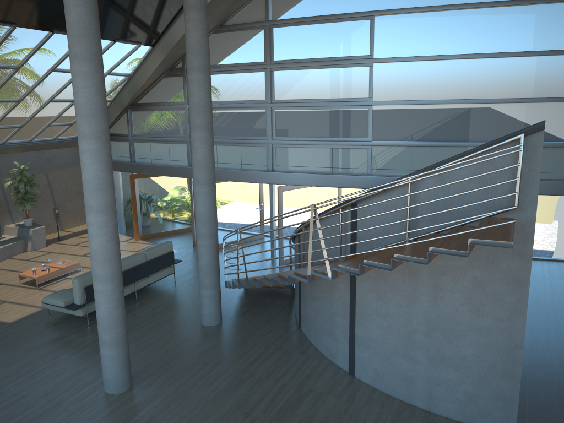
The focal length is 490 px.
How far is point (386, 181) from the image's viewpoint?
1073cm

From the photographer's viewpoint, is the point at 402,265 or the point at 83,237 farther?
the point at 83,237

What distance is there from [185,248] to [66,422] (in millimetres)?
7676

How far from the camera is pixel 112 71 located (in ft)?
37.9

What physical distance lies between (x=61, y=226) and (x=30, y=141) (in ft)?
11.8

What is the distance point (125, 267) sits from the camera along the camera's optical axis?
9.58m

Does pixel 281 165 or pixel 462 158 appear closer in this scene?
pixel 462 158

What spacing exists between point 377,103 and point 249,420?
7.21 metres

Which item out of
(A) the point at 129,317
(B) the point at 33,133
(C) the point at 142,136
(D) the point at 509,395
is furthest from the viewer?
(C) the point at 142,136

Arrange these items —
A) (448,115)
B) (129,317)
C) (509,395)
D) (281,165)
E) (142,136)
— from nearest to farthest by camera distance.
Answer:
(509,395) < (129,317) < (448,115) < (281,165) < (142,136)

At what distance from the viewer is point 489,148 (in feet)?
16.8

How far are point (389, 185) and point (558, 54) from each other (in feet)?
19.6

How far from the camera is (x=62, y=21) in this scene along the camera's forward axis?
8765 millimetres

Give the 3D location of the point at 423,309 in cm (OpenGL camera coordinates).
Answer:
(174, -121, -600)

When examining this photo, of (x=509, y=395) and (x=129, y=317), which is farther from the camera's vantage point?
(x=129, y=317)

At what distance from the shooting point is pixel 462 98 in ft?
33.3

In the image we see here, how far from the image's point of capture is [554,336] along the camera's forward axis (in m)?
8.14

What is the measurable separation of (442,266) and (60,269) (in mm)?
8912

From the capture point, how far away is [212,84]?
40.8 ft

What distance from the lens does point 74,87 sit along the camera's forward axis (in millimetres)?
5892

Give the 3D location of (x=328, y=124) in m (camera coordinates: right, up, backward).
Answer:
(1.07, 2.00, -11.26)

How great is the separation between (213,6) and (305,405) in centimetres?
865

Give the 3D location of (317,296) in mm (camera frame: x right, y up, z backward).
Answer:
(556, -1324, -7647)
